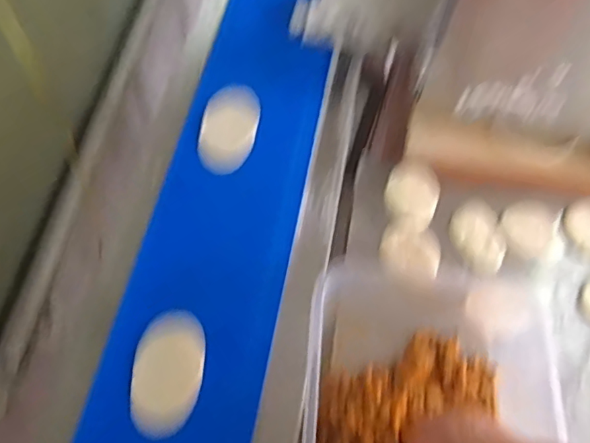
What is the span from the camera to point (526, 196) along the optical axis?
822 mm

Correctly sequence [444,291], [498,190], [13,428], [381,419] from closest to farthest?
1. [381,419]
2. [444,291]
3. [498,190]
4. [13,428]

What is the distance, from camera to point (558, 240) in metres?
0.81

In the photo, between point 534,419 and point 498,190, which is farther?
point 498,190

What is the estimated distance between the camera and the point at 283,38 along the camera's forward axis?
0.86 m

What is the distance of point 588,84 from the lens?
0.78m

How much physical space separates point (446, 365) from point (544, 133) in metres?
0.40

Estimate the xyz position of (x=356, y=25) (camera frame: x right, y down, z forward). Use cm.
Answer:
(9.4, -29.9, 80.9)

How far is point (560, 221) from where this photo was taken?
2.674 feet

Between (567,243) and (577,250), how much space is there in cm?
1.8

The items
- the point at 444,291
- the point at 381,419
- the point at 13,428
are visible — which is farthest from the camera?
the point at 13,428

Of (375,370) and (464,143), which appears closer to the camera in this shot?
(375,370)

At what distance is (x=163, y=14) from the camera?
156.8cm

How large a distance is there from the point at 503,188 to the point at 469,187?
5.4cm

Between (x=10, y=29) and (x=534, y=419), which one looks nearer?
(x=534, y=419)

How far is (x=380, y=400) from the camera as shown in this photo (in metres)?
0.64

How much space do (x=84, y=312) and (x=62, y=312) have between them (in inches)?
1.88

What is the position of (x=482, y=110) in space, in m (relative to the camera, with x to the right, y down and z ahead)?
(0.275, -0.162, 0.774)

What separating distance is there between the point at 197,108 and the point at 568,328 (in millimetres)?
641

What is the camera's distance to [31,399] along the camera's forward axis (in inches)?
42.52

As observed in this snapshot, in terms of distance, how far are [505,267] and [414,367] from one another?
233 mm

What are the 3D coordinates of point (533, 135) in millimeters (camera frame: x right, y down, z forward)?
(369, -133, 821)

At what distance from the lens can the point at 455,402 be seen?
66.1cm
